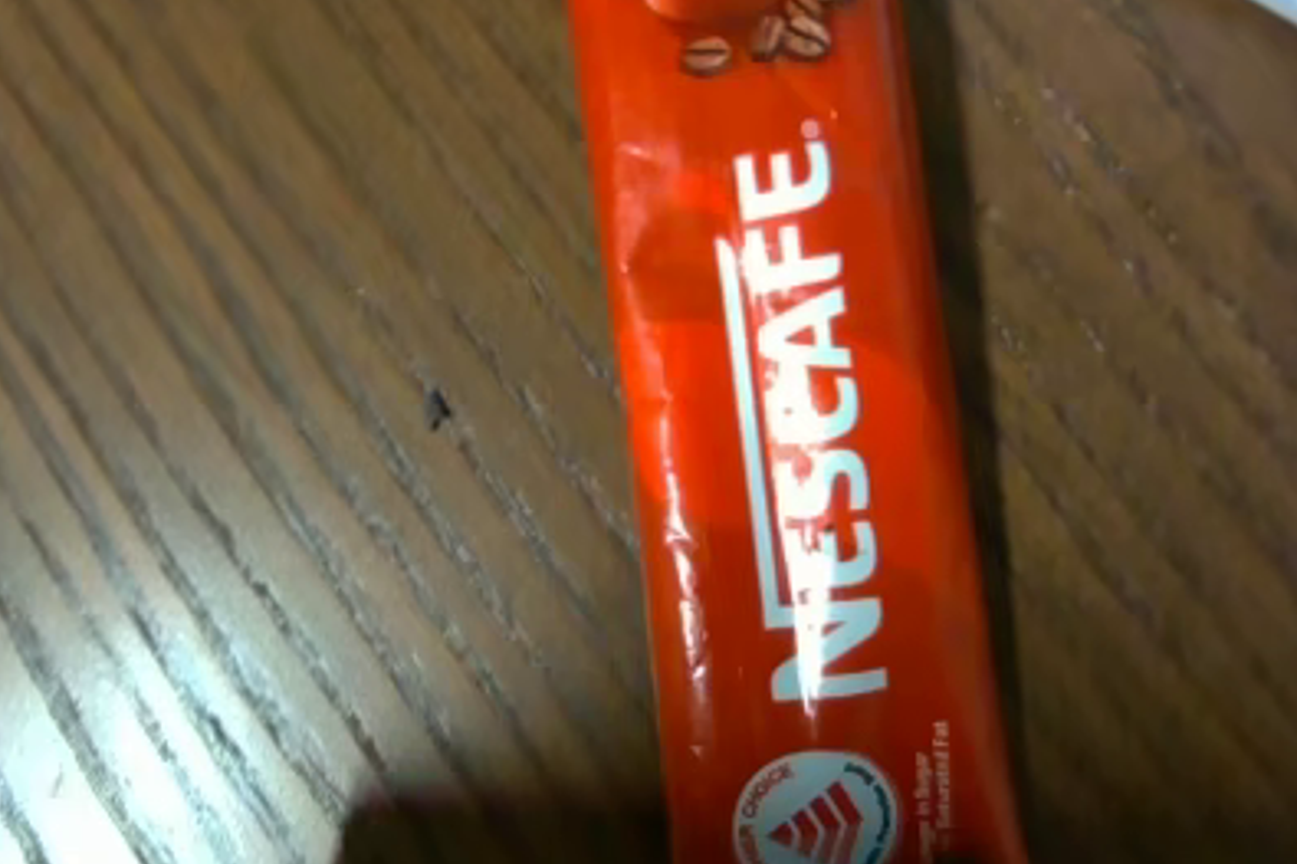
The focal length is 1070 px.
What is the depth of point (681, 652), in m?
0.10
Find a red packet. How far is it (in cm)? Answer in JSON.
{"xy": [829, 704], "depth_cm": 9.2}
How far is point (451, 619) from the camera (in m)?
0.11
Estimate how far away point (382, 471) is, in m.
0.11
